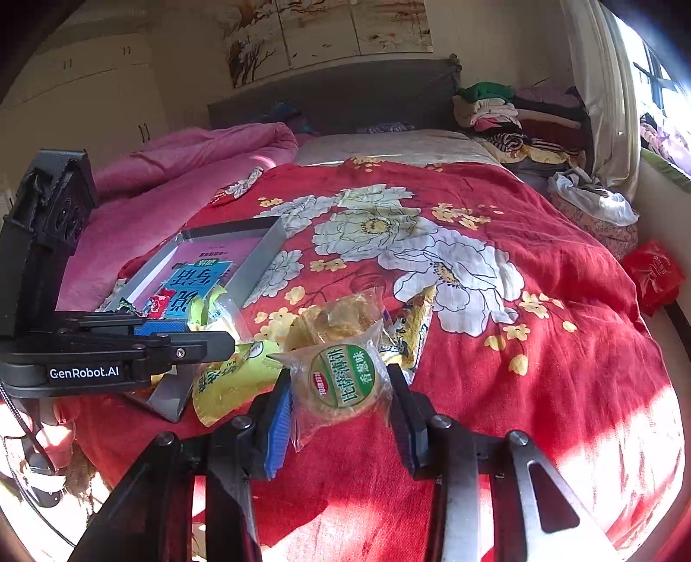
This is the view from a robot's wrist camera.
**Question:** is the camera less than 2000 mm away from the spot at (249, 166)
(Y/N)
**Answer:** Y.

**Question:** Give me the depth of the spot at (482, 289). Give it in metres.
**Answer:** Approximately 0.219 m.

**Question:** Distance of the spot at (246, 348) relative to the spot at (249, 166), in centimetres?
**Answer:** 77.1 cm

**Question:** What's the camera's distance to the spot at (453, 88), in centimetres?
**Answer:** 134.2 cm from the camera.

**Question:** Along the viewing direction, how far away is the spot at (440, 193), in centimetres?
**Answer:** The depth is 41.9 cm.

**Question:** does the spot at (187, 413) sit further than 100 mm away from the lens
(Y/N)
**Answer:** Y.

